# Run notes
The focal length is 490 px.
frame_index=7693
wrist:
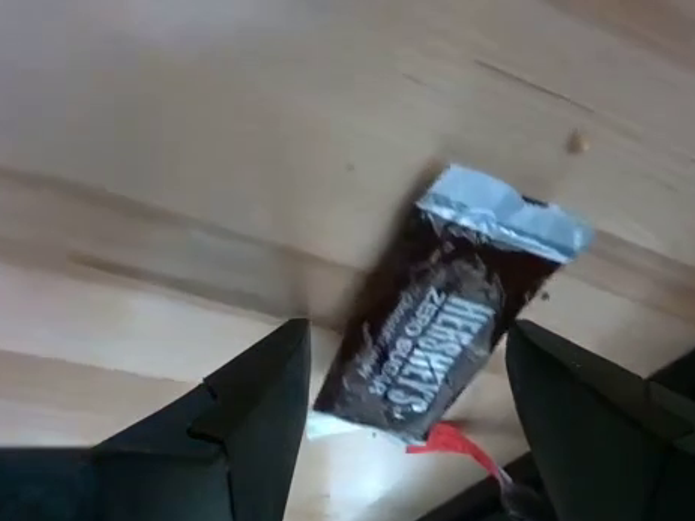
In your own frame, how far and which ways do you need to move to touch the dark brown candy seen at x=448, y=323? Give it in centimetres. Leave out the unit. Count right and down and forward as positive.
(+0.4, -0.9, -0.7)
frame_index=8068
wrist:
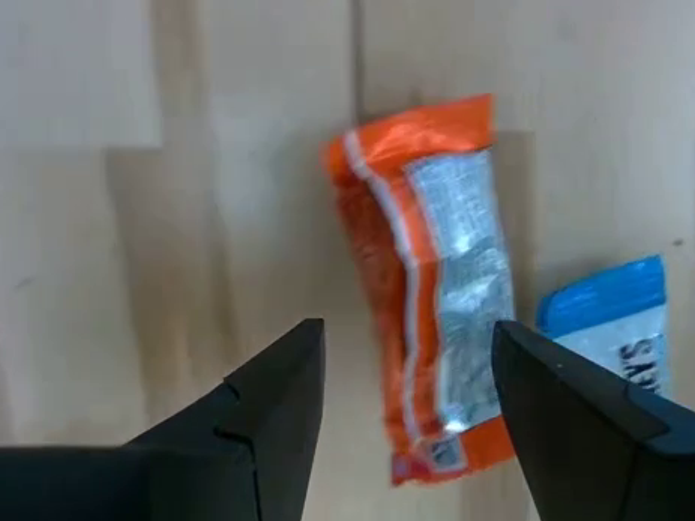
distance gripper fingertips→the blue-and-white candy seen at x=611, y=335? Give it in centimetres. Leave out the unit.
4.6
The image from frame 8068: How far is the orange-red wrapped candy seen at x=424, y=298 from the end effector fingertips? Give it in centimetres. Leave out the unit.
1.2
